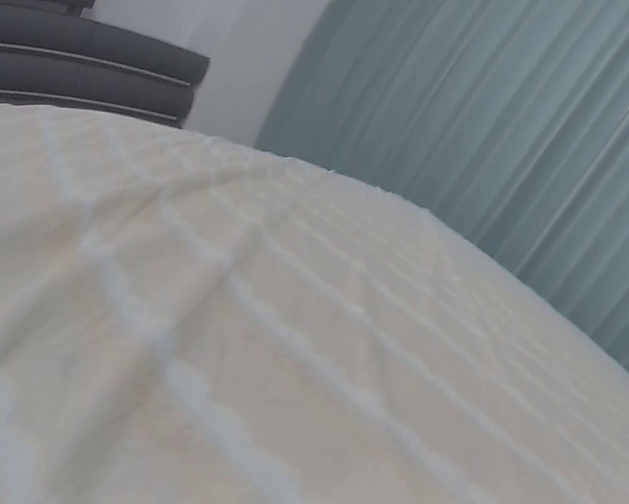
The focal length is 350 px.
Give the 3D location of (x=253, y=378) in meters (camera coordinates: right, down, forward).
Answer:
(-0.031, 0.058, 0.164)

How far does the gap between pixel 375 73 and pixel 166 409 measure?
6.025 ft

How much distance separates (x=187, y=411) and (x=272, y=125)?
2.154 m

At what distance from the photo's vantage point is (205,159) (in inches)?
18.09

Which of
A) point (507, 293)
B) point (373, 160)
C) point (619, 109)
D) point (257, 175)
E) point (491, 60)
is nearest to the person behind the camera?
point (257, 175)

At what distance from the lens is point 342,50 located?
181.8 centimetres

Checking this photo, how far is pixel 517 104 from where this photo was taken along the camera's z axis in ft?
4.076

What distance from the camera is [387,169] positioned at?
161.9 centimetres

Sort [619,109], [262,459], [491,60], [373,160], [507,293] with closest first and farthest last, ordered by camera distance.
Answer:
[262,459], [507,293], [619,109], [491,60], [373,160]

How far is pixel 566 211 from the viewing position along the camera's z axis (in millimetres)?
1095

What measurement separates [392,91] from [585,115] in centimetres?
85.2

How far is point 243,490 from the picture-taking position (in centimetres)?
10.9

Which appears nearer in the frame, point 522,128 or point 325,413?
point 325,413

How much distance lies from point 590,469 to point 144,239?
1.254 feet

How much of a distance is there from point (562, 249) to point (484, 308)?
0.931 m

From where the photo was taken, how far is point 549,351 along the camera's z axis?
43.0 centimetres

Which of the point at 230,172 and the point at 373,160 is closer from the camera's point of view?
the point at 230,172

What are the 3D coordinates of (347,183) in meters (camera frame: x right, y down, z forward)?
(0.067, -0.148, 0.787)

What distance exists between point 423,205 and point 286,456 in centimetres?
146.8

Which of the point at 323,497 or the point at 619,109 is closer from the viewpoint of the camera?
the point at 323,497

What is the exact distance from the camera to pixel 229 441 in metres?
0.127

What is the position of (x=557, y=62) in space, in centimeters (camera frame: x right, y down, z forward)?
(86.2, -81.6, 114.0)

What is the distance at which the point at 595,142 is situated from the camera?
1.037m
